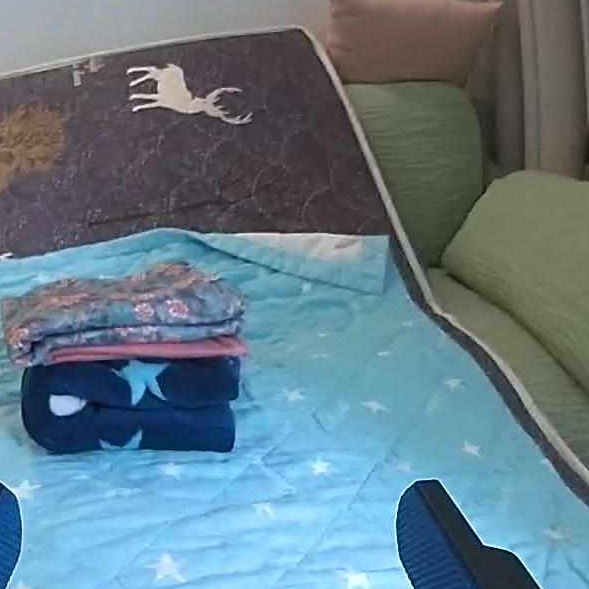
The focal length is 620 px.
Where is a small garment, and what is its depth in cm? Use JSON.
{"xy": [169, 303], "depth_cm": 56.0}
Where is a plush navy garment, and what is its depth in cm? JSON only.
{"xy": [125, 384], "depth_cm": 54.9}
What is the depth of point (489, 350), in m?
0.857
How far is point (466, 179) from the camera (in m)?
1.280
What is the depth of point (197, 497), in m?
0.502
